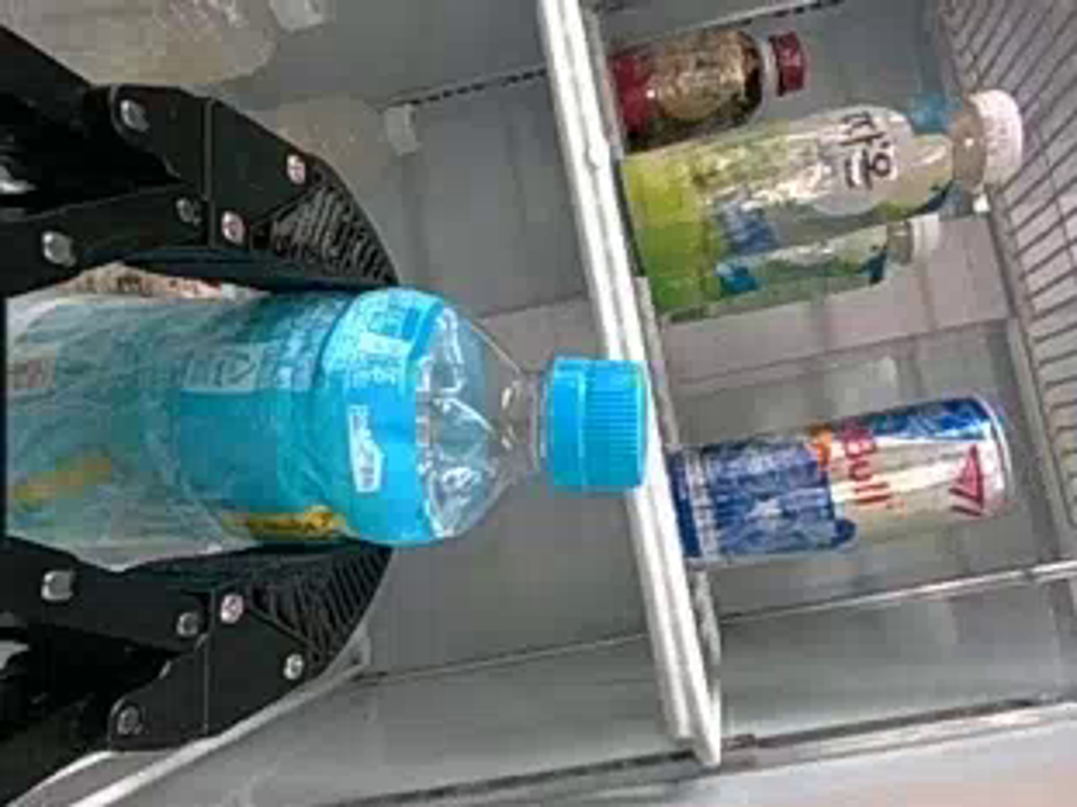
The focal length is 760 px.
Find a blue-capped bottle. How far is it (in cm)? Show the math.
Location: (303, 417)
Edges: (323, 297), (329, 539)
Span in pixels = √((329 − 323)² + (539 − 297)²) = 242 px
Real span ≈ 5.3 cm
Distance from the camera = focal length × real span ÷ span in pixels = 760 × 5.3 ÷ 242 = 16.6 cm
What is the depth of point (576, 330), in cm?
61.8
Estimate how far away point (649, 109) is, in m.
0.49
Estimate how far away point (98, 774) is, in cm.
34.3
